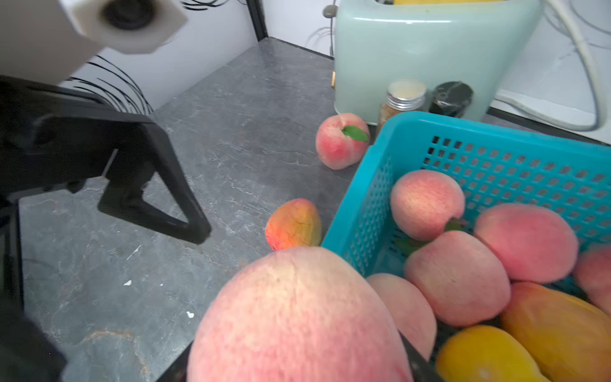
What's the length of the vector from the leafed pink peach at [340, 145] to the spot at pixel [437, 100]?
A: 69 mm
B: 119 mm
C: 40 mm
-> B
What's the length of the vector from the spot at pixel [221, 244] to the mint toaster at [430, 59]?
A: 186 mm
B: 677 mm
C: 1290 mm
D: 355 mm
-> D
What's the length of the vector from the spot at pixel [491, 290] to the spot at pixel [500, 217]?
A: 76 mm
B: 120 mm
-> A
